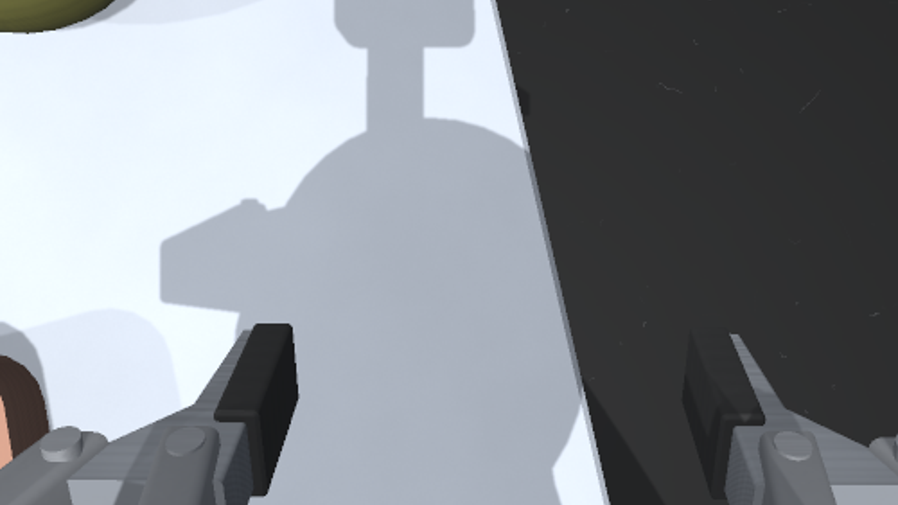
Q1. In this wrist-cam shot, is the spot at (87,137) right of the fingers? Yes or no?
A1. No

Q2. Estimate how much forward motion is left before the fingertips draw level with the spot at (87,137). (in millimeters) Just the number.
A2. 120

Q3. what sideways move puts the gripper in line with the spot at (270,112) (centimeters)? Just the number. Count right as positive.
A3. -6.7

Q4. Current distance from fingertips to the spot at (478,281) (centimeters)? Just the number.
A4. 11.8

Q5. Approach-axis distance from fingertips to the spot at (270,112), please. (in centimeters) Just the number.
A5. 13.0

